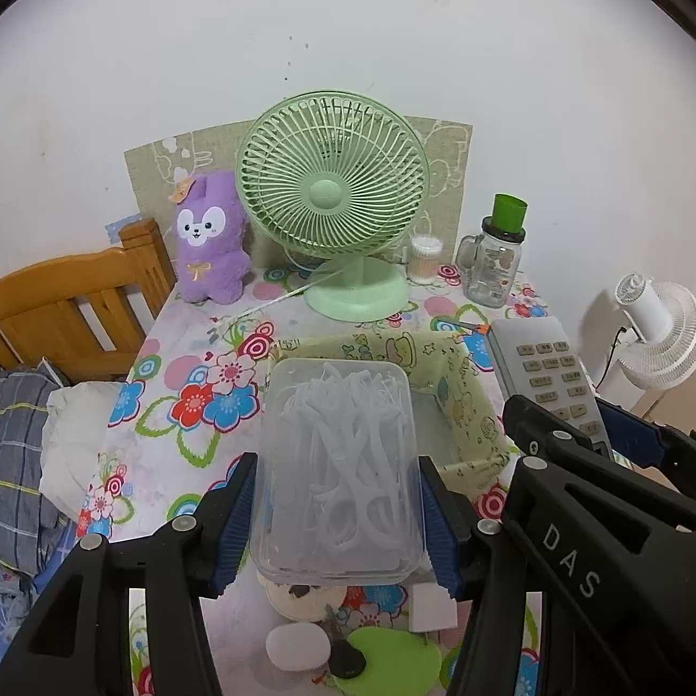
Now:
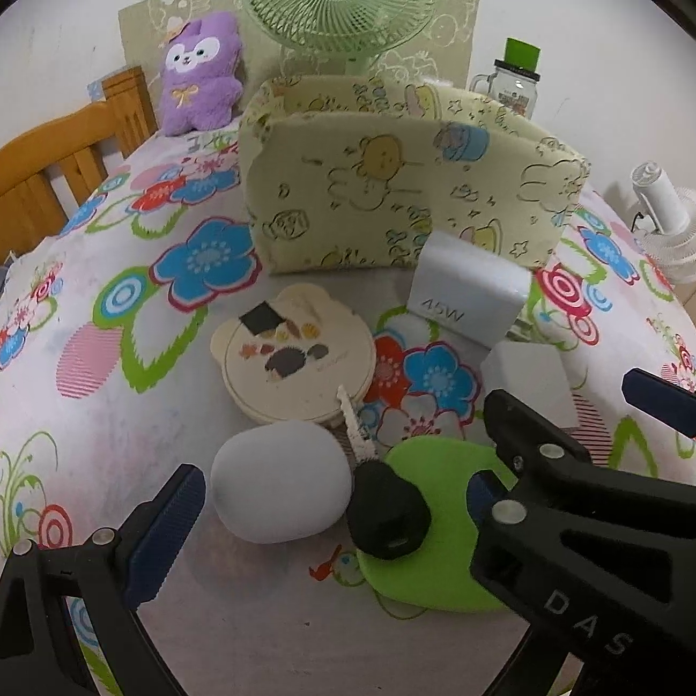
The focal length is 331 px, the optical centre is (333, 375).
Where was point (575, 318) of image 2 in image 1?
hidden
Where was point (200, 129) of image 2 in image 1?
[215, 301]
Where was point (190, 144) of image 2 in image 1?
[209, 329]
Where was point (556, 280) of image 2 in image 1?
[489, 501]
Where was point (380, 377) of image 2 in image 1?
[350, 594]
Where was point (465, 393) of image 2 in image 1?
[396, 601]
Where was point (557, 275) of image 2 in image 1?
[493, 494]
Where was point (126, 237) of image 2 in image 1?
[175, 455]
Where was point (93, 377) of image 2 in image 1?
hidden
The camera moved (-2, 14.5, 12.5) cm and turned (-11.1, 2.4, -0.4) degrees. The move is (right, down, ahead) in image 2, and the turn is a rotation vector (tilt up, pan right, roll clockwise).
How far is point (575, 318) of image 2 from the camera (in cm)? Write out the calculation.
Same point in image 1: hidden, so can't triangulate
Depth ~ 18.5 cm
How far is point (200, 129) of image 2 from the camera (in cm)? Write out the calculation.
Same point in image 1: (215, 301)
Lens distortion: too large to triangulate
Depth ~ 36.6 cm
